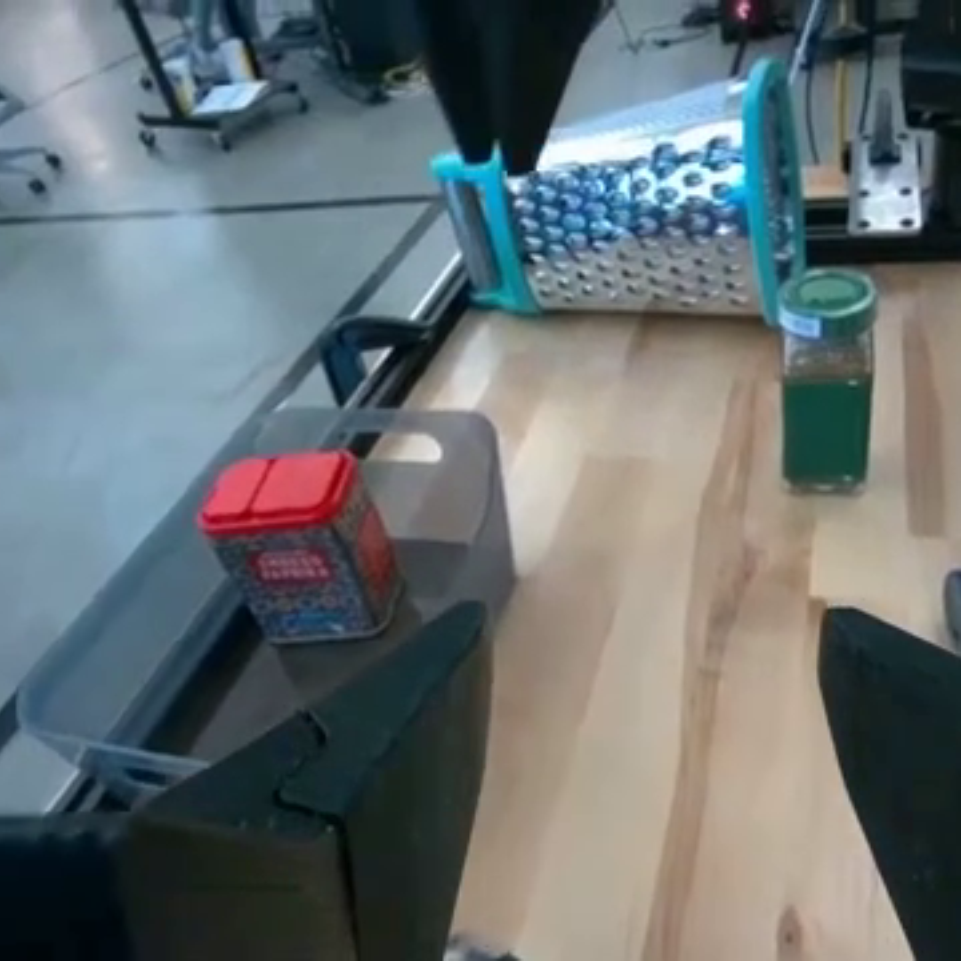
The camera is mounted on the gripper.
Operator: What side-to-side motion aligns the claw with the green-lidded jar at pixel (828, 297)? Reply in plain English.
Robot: 10.2 cm to the right to line up with the green-lidded jar at pixel (828, 297).
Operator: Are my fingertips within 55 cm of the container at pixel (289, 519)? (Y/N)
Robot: Y
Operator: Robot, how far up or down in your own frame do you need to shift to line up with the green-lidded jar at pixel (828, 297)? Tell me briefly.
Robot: 0.3 cm up in the wrist view.
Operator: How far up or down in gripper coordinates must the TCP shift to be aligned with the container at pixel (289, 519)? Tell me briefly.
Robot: It's 8.3 cm down.
